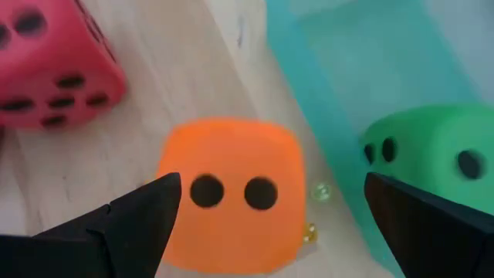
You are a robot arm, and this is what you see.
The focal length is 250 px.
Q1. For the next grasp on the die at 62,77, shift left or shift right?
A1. Looks like left.

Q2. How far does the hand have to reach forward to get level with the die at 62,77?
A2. Approximately 5.8 centimetres.

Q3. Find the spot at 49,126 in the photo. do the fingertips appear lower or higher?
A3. The fingertips are lower in the photo.

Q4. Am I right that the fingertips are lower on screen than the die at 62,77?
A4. Yes.

